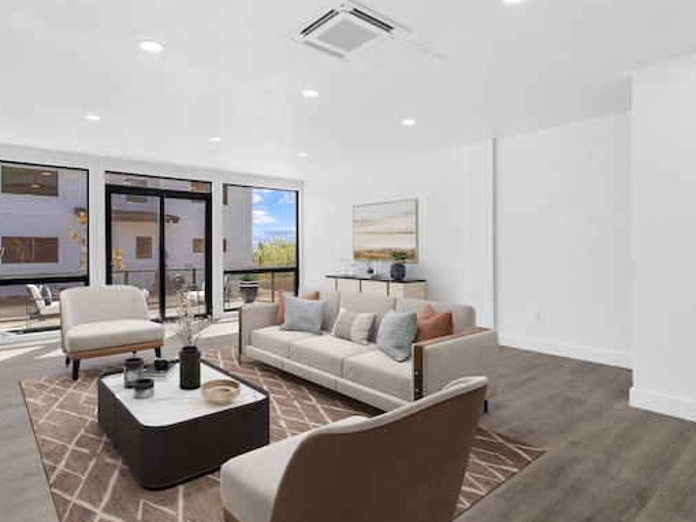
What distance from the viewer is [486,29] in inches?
104

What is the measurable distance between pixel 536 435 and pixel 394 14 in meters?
2.77

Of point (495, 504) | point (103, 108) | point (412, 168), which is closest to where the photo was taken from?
point (495, 504)

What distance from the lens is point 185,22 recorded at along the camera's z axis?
2491 millimetres

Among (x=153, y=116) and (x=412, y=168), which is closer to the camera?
(x=153, y=116)

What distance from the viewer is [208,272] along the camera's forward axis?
741 centimetres

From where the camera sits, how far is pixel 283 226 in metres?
8.52

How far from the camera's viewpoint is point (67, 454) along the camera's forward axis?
8.58ft

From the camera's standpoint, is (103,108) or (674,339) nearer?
(674,339)

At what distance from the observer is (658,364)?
3.29 meters

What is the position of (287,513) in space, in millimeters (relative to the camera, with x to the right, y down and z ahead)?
(-164, 684, 1187)

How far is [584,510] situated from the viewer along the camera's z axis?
2093 mm

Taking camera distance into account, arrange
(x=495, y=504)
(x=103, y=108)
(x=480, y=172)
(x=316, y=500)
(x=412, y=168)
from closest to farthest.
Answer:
1. (x=316, y=500)
2. (x=495, y=504)
3. (x=103, y=108)
4. (x=480, y=172)
5. (x=412, y=168)

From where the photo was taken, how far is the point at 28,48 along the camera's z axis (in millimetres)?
2777

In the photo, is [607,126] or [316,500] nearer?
[316,500]

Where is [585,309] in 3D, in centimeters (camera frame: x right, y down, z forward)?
(256, 52, 474)

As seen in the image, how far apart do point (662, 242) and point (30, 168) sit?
7.16 metres

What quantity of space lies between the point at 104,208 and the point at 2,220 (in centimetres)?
120

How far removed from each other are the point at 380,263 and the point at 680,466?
16.0 ft

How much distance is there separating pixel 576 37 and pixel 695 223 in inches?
61.2

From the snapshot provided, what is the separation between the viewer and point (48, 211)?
596 cm

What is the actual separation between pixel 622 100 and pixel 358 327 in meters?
3.17

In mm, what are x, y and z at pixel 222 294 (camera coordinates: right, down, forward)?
(-2198, 580, 7549)
